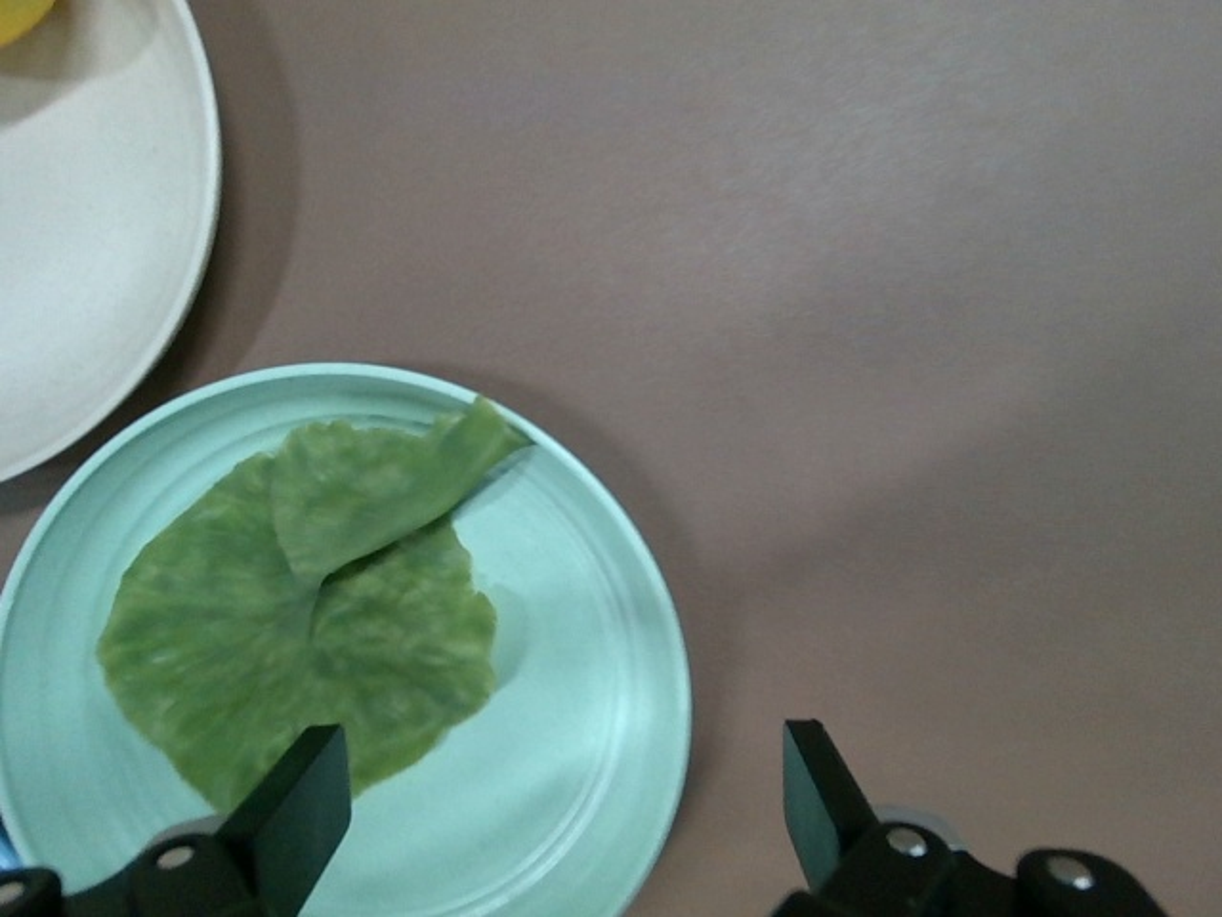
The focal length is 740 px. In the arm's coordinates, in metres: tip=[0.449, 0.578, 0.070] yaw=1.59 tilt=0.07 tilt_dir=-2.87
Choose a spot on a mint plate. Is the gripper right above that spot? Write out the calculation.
Mint plate: at (594, 671)
Where the gripper would land: (580, 655)
Error right in the image: about 0.004 m
Error up in the image: about -0.004 m
Image right, in the arm's axes = (cos(yaw), sin(yaw)) = (cos(1.59), sin(1.59)) = (-0.019, 1.000)
Image up, in the arm's axes = (-sin(yaw), cos(yaw)) = (-1.000, -0.019)
Move = error right * image right + error up * image up = 0.004 * (-0.019, 1.000) + (-0.004) * (-1.000, -0.019) = (0.004, 0.004) m
Target = tip + move = (0.449, 0.578) + (0.004, 0.004) = (0.453, 0.582) m
Distance to move = sqrt(0.004^2 + 0.004^2) = 0.006 m
Lined up (within 0.02 m)? 0.006 < 0.02, so yes
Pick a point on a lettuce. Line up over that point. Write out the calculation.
Lettuce: at (306, 602)
Where the gripper would land: (580, 655)
Error right in the image: about -0.078 m
Error up in the image: about 0.018 m
Image right, in the arm's axes = (cos(yaw), sin(yaw)) = (cos(1.59), sin(1.59)) = (-0.019, 1.000)
Image up, in the arm's axes = (-sin(yaw), cos(yaw)) = (-1.000, -0.019)
Move = error right * image right + error up * image up = -0.078 * (-0.019, 1.000) + 0.018 * (-1.000, -0.019) = (-0.017, -0.078) m
Target = tip + move = (0.449, 0.578) + (-0.017, -0.078) = (0.432, 0.500) m
Distance to move = sqrt((-0.017)^2 + (-0.078)^2) = 0.080 m
Lined up to begin with (within 0.02 m)? 0.080 >= 0.02, so no
